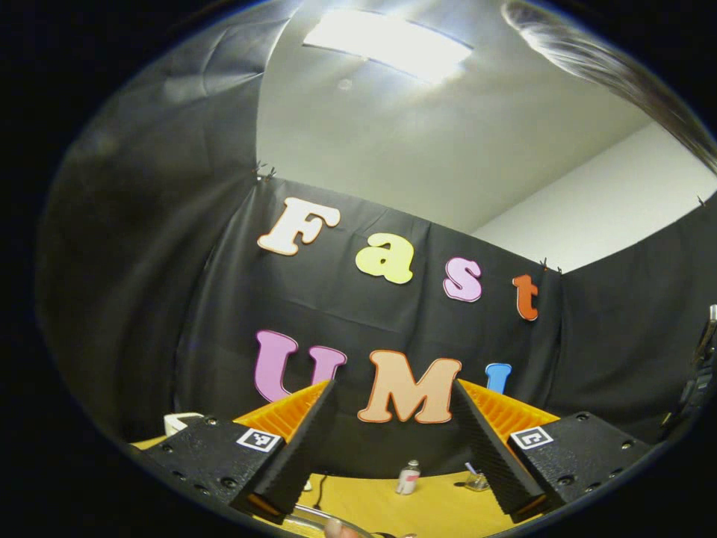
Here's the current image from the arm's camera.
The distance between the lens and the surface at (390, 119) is 1.59 m.
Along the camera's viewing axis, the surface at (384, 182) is 2.12 m out.
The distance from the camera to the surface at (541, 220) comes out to 1.48 m.
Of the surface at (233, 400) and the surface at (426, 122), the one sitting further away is the surface at (426, 122).
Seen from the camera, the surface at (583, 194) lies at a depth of 1.11 m.
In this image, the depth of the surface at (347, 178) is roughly 2.14 m.
